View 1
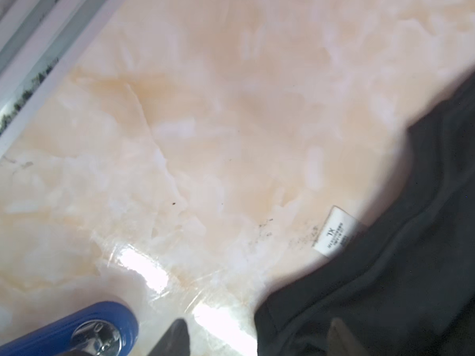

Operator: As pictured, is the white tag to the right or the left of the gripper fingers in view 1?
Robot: Right.
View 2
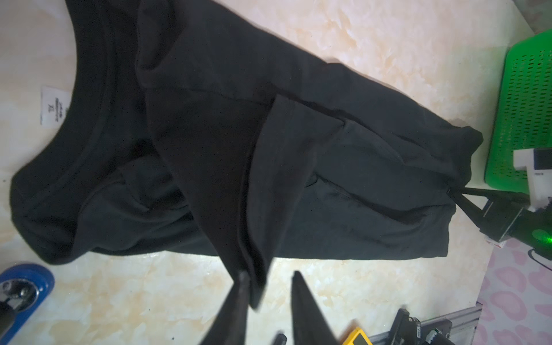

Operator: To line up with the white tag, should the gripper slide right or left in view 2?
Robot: Left.
